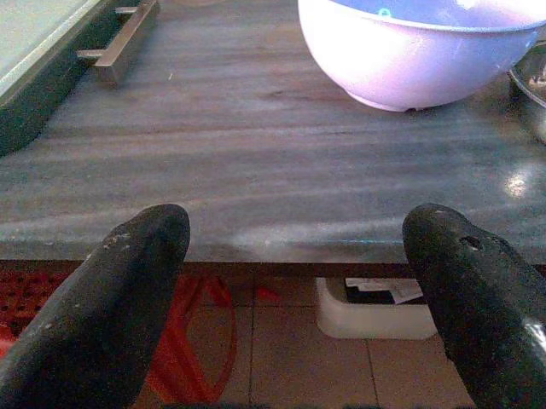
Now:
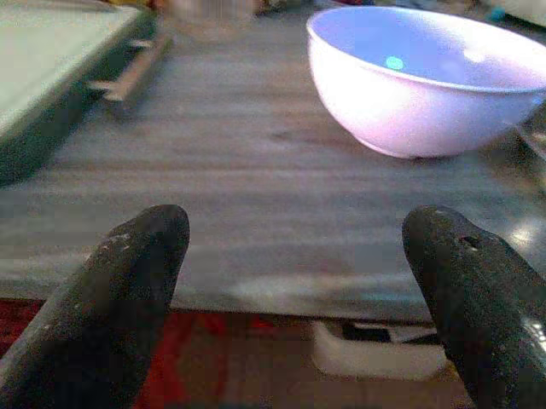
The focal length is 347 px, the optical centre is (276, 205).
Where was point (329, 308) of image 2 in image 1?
[326, 254]
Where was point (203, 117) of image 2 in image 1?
[195, 80]
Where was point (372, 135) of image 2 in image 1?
[364, 89]
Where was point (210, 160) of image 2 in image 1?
[204, 122]
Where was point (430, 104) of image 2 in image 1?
[420, 49]
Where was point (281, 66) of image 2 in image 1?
[272, 27]
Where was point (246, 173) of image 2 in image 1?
[240, 132]
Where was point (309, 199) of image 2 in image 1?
[303, 154]
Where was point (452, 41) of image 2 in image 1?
out of view
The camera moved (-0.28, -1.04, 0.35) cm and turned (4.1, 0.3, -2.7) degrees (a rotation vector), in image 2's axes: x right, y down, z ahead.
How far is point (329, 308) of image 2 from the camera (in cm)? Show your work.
Same point in image 1: (326, 254)
Lens distortion: small
With the camera's turn undone = (326, 254) rotated by (-4.1, -0.3, 2.7) degrees = (322, 282)
Parallax in y = 282 − 308 = -26 px
Pixels from centre = 282 − 205 = 77 px
Depth = (focal length × move down − pixels from centre × move ahead) / parallax = (347 × (-1.04) − 77 × 0.35) / (-26) = (-360.88 − 26.95) / (-26) = -387.83 / (-26) = 14.9 cm
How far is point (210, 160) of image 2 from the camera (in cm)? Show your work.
Same point in image 1: (204, 122)
Lens distortion: small
With the camera's turn undone = (204, 122) rotated by (-4.1, -0.3, 2.7) degrees = (207, 144)
Parallax in y = 144 − 160 = -16 px
Pixels from centre = 144 − 205 = -61 px
Depth = (focal length × move down − pixels from centre × move ahead) / parallax = (347 × (-1.04) − (-61) × 0.35) / (-16) = (-360.88 − (-21.35)) / (-16) = -339.53 / (-16) = 21.2 cm
